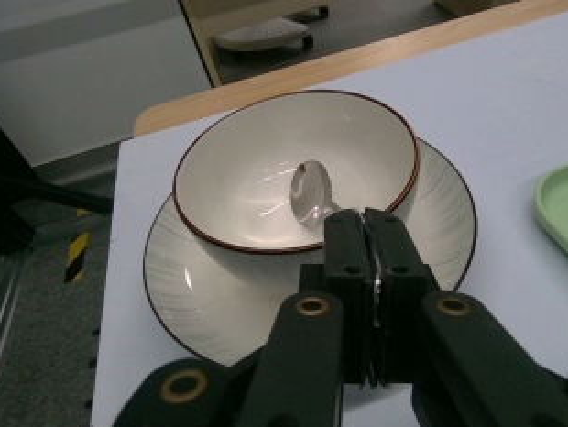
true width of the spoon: 2.2 centimeters.
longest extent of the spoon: 3.5 centimeters.
